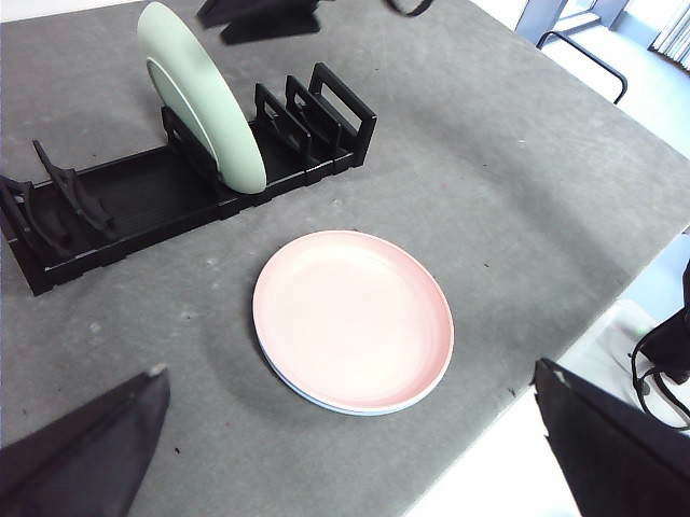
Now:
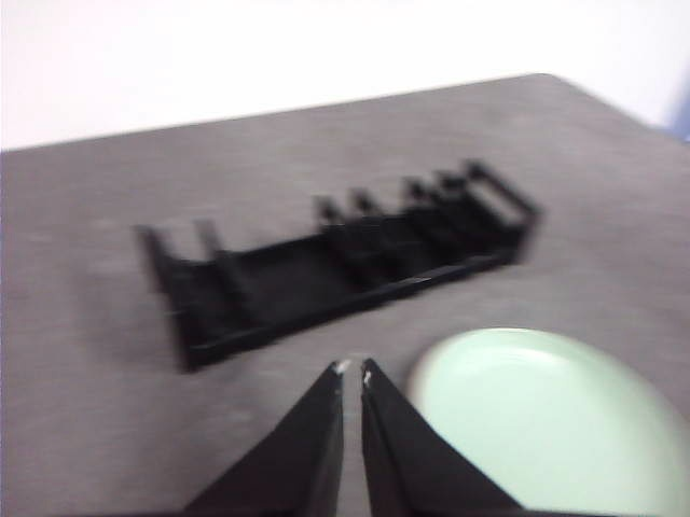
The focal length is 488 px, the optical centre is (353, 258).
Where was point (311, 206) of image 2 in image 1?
[157, 114]
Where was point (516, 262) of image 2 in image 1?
[360, 164]
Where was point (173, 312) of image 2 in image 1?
[8, 239]
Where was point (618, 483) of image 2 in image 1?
[421, 343]
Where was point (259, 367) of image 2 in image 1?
[112, 282]
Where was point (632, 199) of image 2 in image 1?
[468, 98]
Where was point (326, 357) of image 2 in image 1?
[178, 266]
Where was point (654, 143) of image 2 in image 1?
[497, 39]
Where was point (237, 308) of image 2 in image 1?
[83, 227]
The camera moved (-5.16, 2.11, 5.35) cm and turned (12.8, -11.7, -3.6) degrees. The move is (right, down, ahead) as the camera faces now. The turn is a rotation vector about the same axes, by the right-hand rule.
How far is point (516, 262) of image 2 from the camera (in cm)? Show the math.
In image 1: (360, 164)
Lens distortion: small
With the camera's turn undone = (360, 164) rotated by (-12.8, 11.7, 3.6) degrees = (463, 277)
Parallax in x = 463 - 516 = -53 px
Pixels from centre = 463 - 353 = 110 px
Depth = (focal length * move right - pixels from centre * move ahead) / parallax = (488 * (-5.16) - 110 * 5.35) / (-53) = (-2518.08 - 588.5) / (-53) = -3106.58 / (-53) = 58.6 cm
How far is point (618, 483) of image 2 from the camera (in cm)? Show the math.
In image 1: (421, 343)
Lens distortion: small
With the camera's turn undone = (421, 343) rotated by (-12.8, 11.7, 3.6) degrees = (526, 478)
Parallax in x = 526 - 618 = -92 px
Pixels from centre = 526 - 353 = 173 px
Depth = (focal length * move right - pixels from centre * move ahead) / parallax = (488 * (-5.16) - 173 * 5.35) / (-92) = (-2518.08 - 925.55) / (-92) = -3443.63 / (-92) = 37.4 cm
